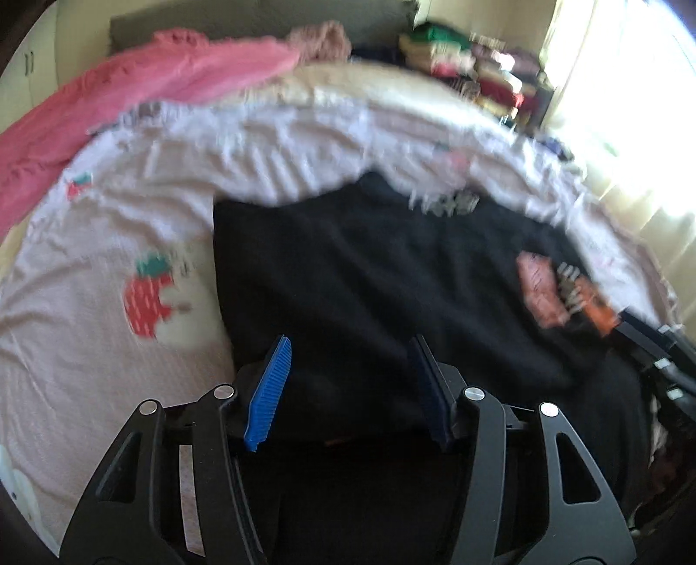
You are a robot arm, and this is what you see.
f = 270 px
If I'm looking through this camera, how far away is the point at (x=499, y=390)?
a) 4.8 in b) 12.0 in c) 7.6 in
a)
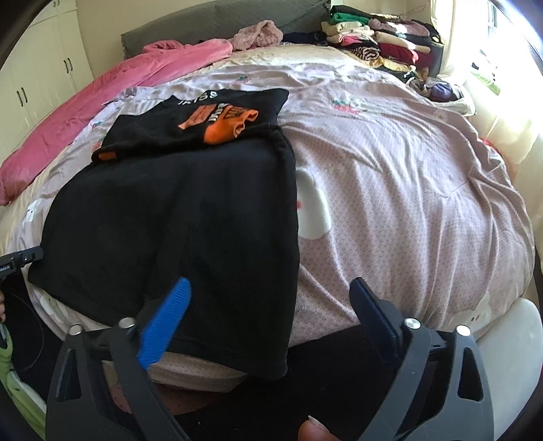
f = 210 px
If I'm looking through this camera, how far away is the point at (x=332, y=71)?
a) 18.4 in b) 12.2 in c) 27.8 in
a)
